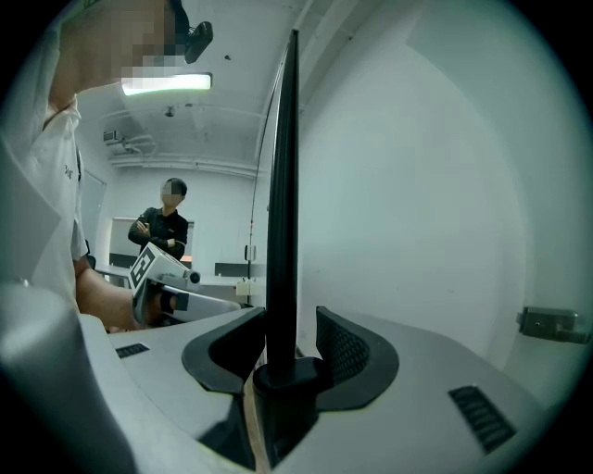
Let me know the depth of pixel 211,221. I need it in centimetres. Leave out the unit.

249.4

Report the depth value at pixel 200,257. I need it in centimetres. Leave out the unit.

232.5

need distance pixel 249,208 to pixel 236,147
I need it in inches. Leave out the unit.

57.7

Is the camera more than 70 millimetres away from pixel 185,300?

yep

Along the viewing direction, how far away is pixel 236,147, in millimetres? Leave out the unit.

2682

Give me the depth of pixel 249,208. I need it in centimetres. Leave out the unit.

279.8

